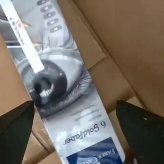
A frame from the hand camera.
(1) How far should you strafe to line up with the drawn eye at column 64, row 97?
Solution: left 1.0 centimetres
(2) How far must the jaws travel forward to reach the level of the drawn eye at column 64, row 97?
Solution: 1.2 centimetres
